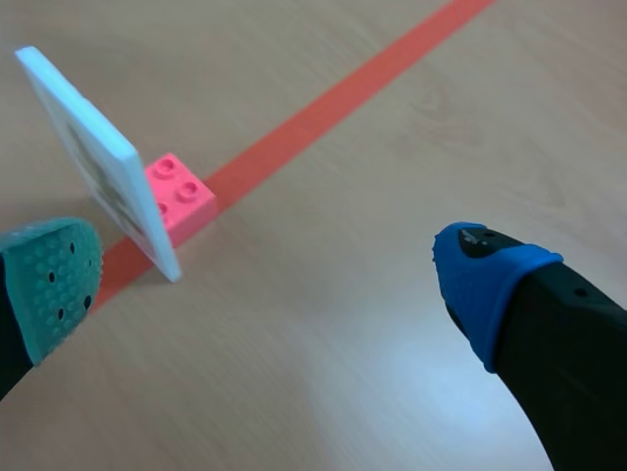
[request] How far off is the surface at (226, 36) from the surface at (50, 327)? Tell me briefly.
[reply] I get 230 mm.
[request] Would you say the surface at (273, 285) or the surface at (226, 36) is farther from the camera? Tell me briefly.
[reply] The surface at (226, 36) sits farther back.
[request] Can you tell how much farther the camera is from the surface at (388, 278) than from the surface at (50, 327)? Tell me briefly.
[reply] Approximately 123 mm.
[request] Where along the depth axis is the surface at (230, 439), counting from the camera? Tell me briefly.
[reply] 186 mm or so.
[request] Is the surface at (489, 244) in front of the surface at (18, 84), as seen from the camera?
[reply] Yes.
